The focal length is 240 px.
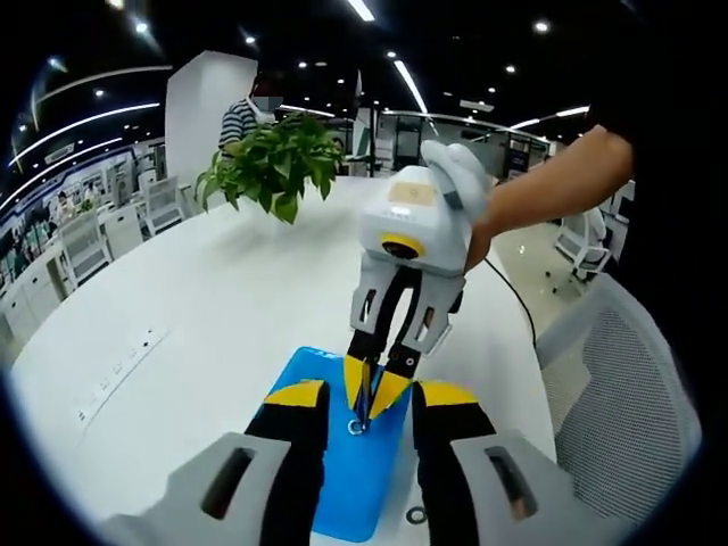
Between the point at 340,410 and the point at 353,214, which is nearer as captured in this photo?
the point at 340,410

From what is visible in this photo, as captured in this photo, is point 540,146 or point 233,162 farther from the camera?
point 540,146

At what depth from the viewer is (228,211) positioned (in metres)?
0.90

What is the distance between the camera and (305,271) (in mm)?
476

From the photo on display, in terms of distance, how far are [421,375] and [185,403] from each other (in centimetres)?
29.8

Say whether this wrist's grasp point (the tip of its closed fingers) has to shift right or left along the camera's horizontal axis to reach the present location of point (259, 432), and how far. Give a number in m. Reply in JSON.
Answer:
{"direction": "left", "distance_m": 0.039}

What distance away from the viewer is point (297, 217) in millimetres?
779

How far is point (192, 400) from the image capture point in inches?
7.98

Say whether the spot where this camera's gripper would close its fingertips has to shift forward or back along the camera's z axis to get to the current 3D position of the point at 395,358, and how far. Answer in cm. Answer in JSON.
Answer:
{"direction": "forward", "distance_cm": 5.4}

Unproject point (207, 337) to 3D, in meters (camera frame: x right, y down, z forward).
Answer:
(-0.246, 0.097, 0.298)

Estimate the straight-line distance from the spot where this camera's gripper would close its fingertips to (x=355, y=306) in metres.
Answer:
0.09

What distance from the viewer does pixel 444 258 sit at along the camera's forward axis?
141mm

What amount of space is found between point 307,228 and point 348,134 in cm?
519.4

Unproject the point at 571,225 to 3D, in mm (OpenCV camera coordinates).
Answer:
(1788, -426, 1529)

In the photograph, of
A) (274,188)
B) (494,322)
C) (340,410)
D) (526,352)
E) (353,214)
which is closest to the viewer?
(340,410)

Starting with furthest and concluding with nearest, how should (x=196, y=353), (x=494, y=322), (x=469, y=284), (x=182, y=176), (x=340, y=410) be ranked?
1. (x=182, y=176)
2. (x=469, y=284)
3. (x=494, y=322)
4. (x=196, y=353)
5. (x=340, y=410)

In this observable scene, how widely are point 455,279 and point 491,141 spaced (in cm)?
649.1

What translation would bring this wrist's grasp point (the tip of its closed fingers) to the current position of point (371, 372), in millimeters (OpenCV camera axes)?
(-2, 20, 65)

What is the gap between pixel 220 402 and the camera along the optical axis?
21.3cm

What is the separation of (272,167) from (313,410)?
0.53m

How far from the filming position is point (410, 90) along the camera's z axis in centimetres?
404.7

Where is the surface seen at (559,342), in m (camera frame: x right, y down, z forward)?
(0.288, 0.104, 0.268)

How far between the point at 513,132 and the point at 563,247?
4.71 metres

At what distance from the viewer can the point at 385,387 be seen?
164mm

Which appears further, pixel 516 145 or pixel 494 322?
pixel 516 145

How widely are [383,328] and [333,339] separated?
0.15m

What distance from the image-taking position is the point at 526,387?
24.0 cm
